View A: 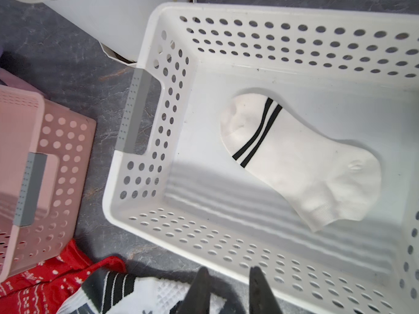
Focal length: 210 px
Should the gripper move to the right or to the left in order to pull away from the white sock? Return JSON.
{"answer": "left"}
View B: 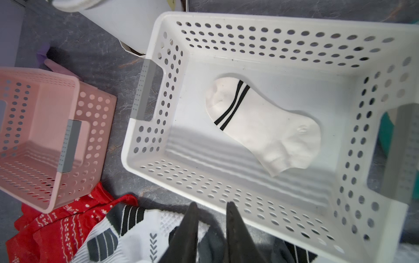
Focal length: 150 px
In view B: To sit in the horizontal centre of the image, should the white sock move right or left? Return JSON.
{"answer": "left"}
